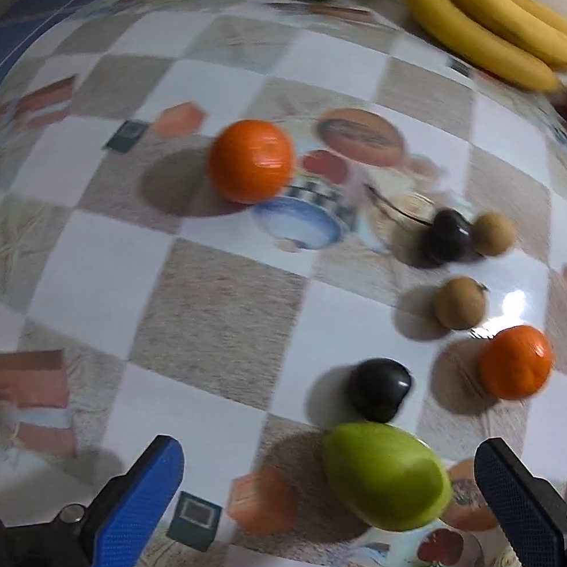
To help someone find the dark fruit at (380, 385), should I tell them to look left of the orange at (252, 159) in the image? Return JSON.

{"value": "no"}

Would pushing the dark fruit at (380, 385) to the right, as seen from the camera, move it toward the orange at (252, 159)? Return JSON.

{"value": "no"}

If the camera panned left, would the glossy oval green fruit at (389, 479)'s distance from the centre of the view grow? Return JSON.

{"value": "yes"}

